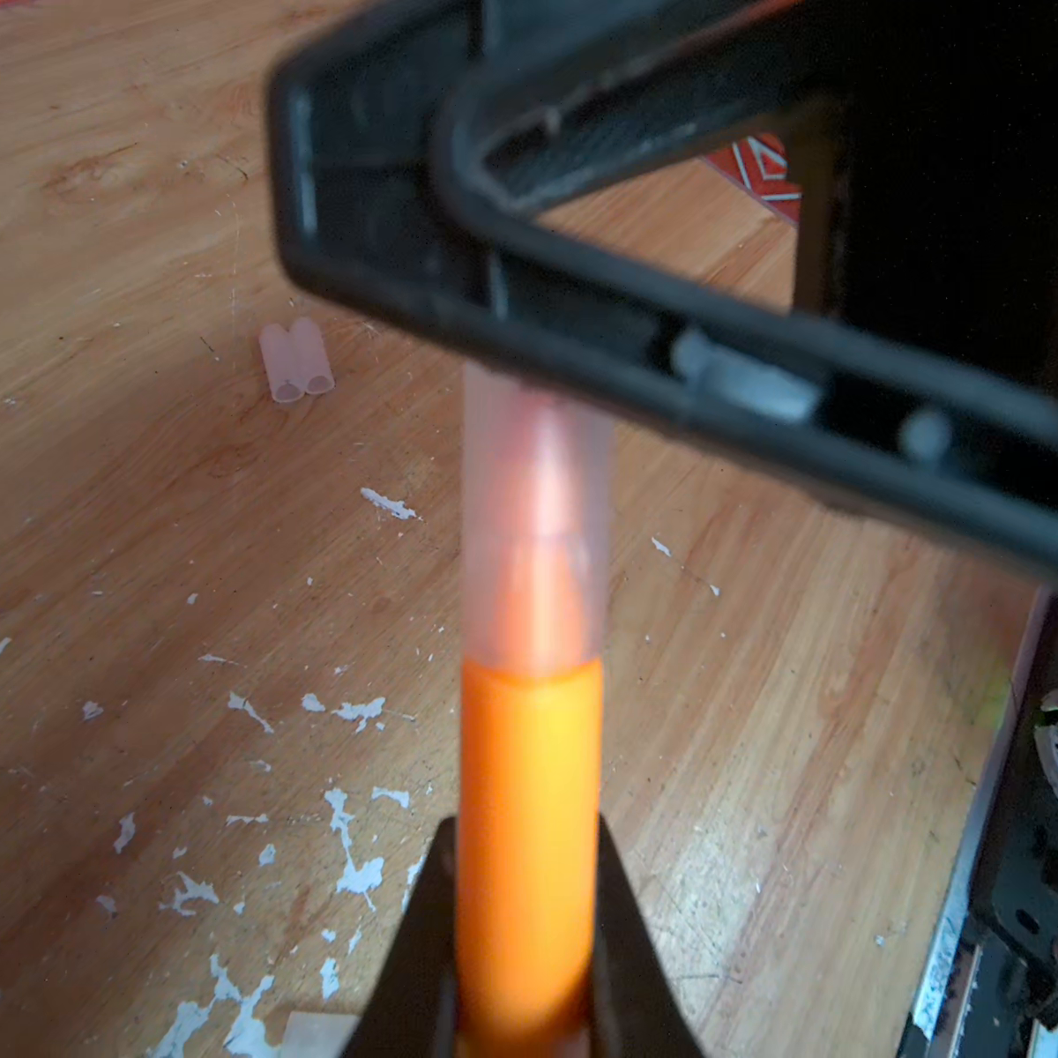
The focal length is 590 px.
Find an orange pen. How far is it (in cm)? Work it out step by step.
Location: (503, 813)
Endpoints: (462, 710), (601, 714)
Apparent size = sqrt((601 - 462)**2 + (714 - 710)**2) = 139 px
Physical size ~ 1.5 cm
Distance from the camera = focal length * physical size / apparent size = 590 * 1.5 / 139 = 6.4 cm
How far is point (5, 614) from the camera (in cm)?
23.5
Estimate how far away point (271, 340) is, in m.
0.303
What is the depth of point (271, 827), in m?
0.222
